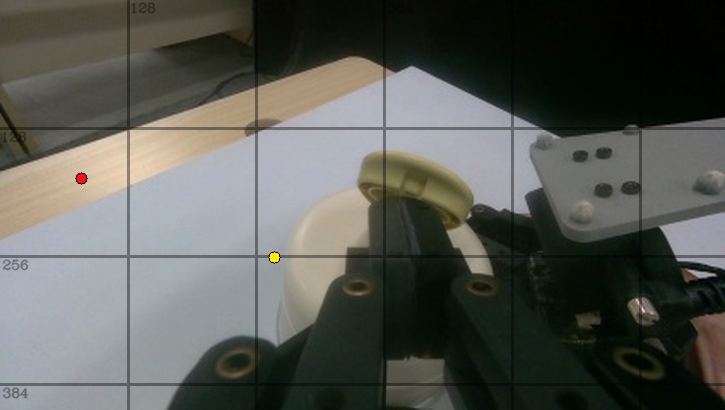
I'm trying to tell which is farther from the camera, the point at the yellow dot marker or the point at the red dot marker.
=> the point at the red dot marker
